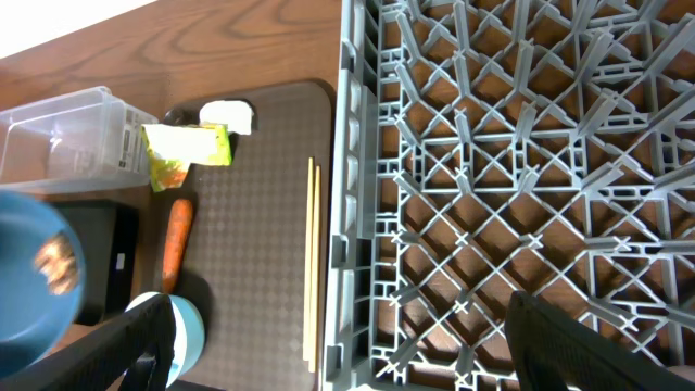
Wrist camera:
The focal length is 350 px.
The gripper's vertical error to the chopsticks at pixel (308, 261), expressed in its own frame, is 17.8 cm down.
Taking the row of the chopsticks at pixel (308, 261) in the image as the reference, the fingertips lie below it.
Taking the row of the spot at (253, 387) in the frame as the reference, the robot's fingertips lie above it.
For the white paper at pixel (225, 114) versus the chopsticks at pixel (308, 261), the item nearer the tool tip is the chopsticks.
